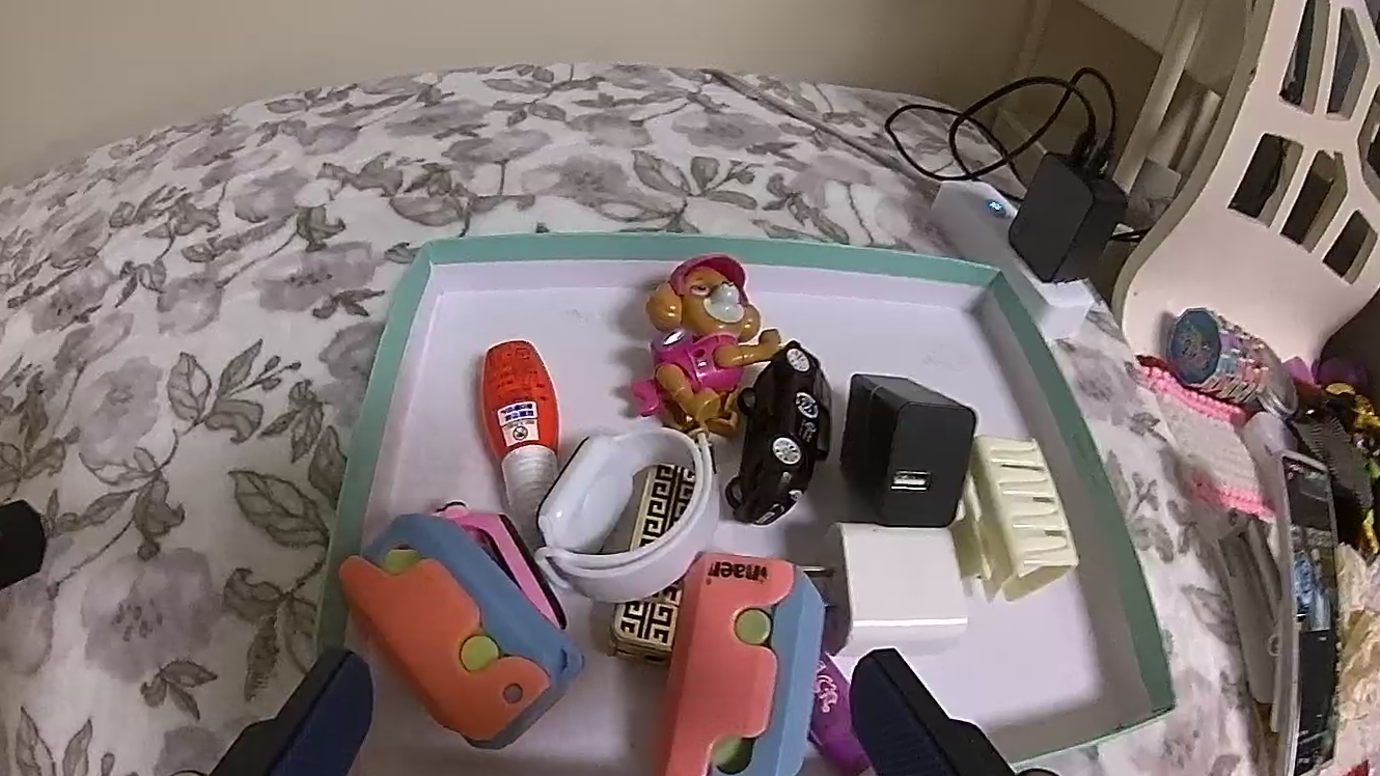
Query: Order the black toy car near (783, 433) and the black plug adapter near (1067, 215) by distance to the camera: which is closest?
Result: The black toy car
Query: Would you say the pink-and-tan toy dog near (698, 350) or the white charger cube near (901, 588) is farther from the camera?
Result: The pink-and-tan toy dog
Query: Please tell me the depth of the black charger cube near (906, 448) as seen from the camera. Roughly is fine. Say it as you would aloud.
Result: Seven inches
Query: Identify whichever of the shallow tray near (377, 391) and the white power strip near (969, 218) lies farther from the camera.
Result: The white power strip
